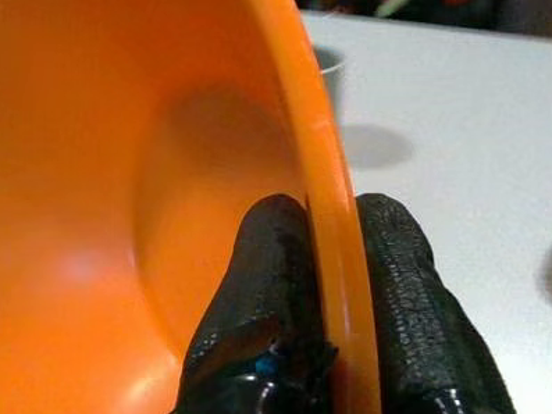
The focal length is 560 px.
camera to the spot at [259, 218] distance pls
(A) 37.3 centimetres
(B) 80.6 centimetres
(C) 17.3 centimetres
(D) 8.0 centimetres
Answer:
(D)
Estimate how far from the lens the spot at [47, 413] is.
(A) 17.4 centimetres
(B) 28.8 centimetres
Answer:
(A)
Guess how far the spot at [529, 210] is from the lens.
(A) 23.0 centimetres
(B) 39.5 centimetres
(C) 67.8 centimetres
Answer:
(B)
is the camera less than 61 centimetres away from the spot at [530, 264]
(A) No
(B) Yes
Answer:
(B)
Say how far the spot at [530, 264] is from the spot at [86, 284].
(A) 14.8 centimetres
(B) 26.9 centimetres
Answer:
(B)
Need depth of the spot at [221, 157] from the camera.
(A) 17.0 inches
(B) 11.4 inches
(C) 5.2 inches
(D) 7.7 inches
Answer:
(C)
